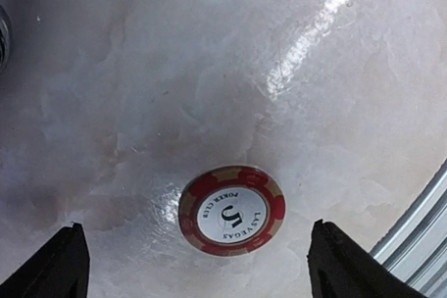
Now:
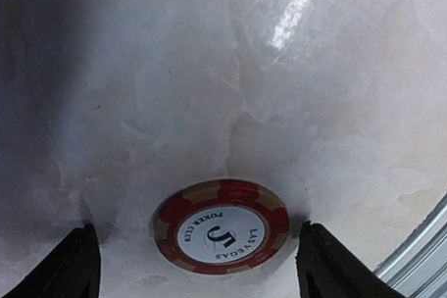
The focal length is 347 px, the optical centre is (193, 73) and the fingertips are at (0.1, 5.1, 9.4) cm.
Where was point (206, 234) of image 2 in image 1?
[221, 211]
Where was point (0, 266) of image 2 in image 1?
[17, 234]
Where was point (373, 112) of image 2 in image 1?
[354, 130]
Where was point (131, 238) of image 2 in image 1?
[157, 212]
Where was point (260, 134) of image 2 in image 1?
[274, 133]
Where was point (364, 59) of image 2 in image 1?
[350, 89]
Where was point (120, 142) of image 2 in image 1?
[174, 123]
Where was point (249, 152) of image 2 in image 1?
[265, 146]
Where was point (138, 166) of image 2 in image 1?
[183, 145]
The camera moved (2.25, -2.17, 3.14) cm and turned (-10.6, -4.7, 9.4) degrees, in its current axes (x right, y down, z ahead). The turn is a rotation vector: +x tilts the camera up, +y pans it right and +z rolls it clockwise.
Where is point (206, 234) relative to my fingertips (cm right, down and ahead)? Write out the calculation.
Same point in image 1: (221, 211)
Lens distortion: large, but it has little effect on this depth
Without the rotation = (221, 211) rotated by (10.6, 4.7, -9.4) degrees = (264, 134)
Disparity in y = 134 − 234 = -100 px
Pixels from centre = 134 − 73 = 61 px
Depth = (focal length × move down − pixels from centre × move ahead) / disparity = (347 × (-2.17) − 61 × 3.14) / (-100) = (-752.99 − 191.54) / (-100) = -944.53 / (-100) = 9.4 cm
Right of the camera ≈ 0.4 cm
Down from the camera ≈ 4.7 cm
Offset = (right, down, depth) − fingertips = (0.4, 4.7, 9.4) − (0.1, 5.1, 9.4) = (0.3, -0.4, 0.0) cm
Between the fingers? yes
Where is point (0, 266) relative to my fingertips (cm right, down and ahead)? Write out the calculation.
Same point in image 1: (17, 234)
Lens distortion: too large to triangulate
Depth ≈ 10.6 cm
Right of the camera ≈ -7.5 cm
Down from the camera ≈ 7.5 cm
Offset = (right, down, depth) − fingertips = (-7.5, 7.5, 10.6) − (0.1, 5.1, 9.4) = (-7.6, 2.4, 1.2) cm
Between the fingers? no
